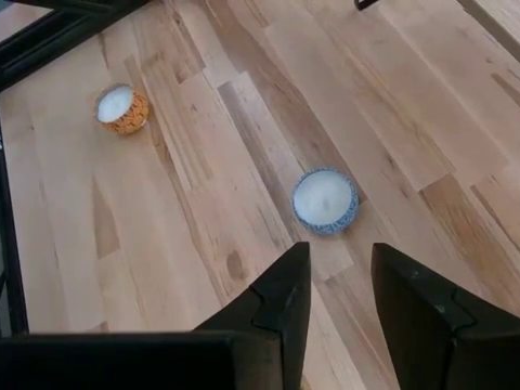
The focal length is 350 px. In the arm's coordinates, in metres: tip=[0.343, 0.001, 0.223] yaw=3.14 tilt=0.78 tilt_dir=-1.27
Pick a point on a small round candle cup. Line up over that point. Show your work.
Small round candle cup: at (324, 194)
Where the gripper would land: (398, 307)
Gap right in the picture ~ -0.057 m
Gap up in the picture ~ 0.103 m
Picture right, in the arm's axes = (cos(yaw), sin(yaw)) = (cos(3.14), sin(3.14)) = (-1.000, 0.002)
Picture up, in the arm's axes = (-sin(yaw), cos(yaw)) = (-0.002, -1.000)
Move = gap right * picture right + gap up * picture up = -0.057 * (-1.000, 0.002) + 0.103 * (-0.002, -1.000) = (0.057, -0.103) m
Target = tip + move = (0.343, 0.001) + (0.057, -0.103) = (0.400, -0.102) m
Distance to move = sqrt(0.057**2 + (-0.103)**2) = 0.118 m
Lined up to begin with (within 0.02 m)? 0.118 >= 0.02, so no
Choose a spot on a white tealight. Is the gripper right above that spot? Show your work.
White tealight: at (117, 99)
Where the gripper would land: (398, 307)
Gap right in the picture ~ -0.316 m
Gap up in the picture ~ 0.250 m
Picture right, in the arm's axes = (cos(yaw), sin(yaw)) = (cos(3.14), sin(3.14)) = (-1.000, 0.002)
Picture up, in the arm's axes = (-sin(yaw), cos(yaw)) = (-0.002, -1.000)
Move = gap right * picture right + gap up * picture up = -0.316 * (-1.000, 0.002) + 0.250 * (-0.002, -1.000) = (0.316, -0.251) m
Target = tip + move = (0.343, 0.001) + (0.316, -0.251) = (0.659, -0.250) m
Distance to move = sqrt(0.316**2 + (-0.251)**2) = 0.404 m
Lined up (within 0.02 m)? 0.404 >= 0.02, so no
